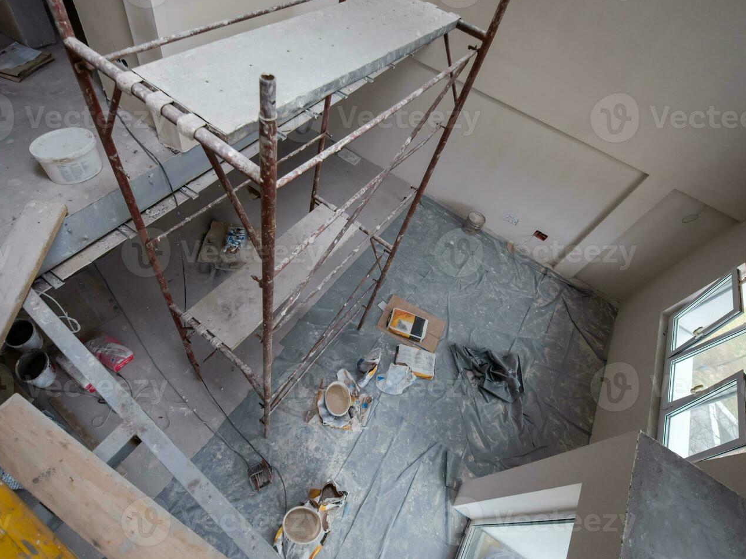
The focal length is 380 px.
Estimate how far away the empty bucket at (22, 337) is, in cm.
321.7
